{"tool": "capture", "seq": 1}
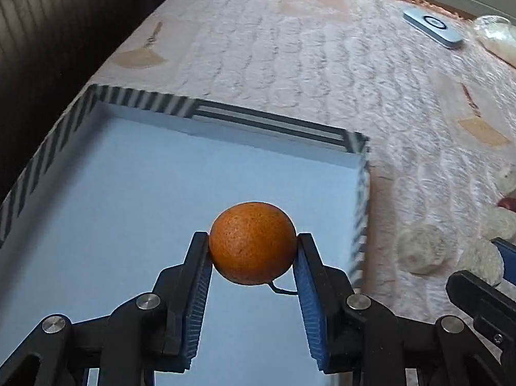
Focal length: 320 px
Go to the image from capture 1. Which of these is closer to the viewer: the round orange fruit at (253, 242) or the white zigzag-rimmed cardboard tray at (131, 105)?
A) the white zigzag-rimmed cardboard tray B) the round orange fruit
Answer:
B
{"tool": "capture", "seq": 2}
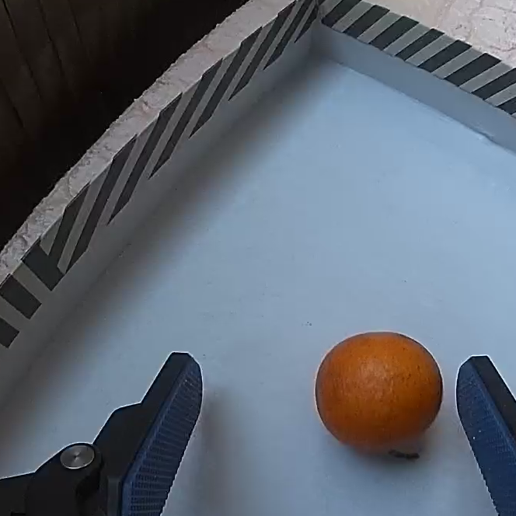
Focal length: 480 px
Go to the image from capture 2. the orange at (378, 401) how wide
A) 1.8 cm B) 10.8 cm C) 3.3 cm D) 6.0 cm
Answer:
C
